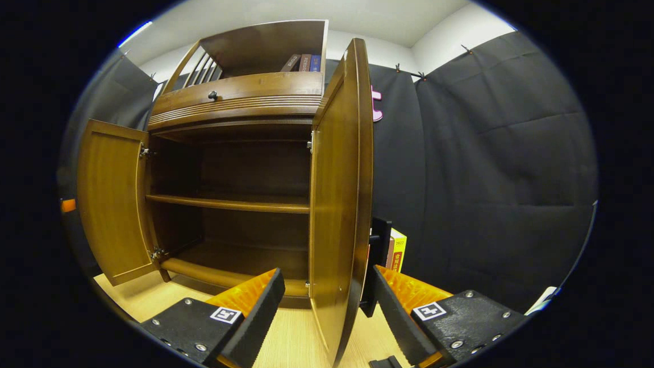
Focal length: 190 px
Work out how far the spot at (279, 85) is from the camera's viewpoint. -> 39.7 cm
Where along the depth axis is the spot at (315, 91), counting from the camera? -> 39.6 cm
Under 230 cm from the camera, the spot at (402, 230)? (yes/no) -> yes
Depth estimate for the spot at (254, 215), please. -> 71.7 cm
